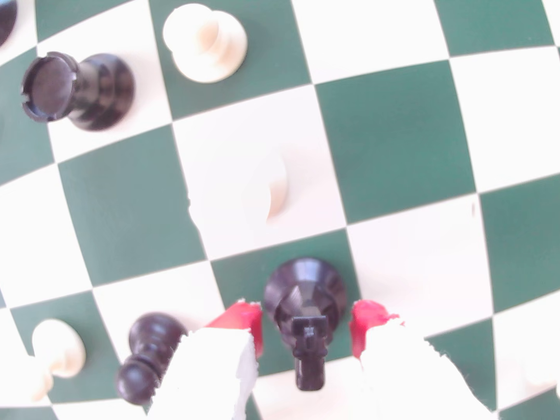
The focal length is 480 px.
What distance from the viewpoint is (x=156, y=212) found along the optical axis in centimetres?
12.4

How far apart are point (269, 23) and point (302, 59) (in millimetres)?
13

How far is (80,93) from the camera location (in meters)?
0.093

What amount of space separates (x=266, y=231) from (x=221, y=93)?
0.123 ft

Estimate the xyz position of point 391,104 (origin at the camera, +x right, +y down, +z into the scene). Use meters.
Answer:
(0.028, -0.027, 0.118)

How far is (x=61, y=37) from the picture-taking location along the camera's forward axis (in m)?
0.116

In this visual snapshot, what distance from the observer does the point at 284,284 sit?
0.121 metres

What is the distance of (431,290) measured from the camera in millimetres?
125

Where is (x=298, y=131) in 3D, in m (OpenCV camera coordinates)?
(0.005, -0.020, 0.119)

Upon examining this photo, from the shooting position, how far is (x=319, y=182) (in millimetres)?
121

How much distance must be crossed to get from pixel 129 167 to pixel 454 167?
86 mm

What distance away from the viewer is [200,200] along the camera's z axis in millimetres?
122

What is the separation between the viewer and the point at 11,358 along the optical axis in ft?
0.436

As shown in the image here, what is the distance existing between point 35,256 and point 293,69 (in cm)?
9.3

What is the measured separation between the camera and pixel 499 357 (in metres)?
0.128

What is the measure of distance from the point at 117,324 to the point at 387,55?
0.346ft

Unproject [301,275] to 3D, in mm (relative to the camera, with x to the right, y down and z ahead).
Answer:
(5, 16, 119)

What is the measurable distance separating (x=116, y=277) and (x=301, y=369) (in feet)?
0.205
